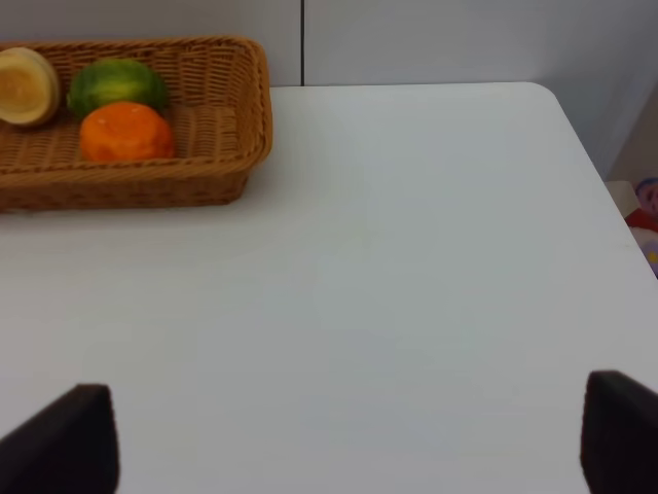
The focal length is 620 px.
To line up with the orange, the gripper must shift left.
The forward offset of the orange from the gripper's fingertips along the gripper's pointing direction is 40.5 cm.
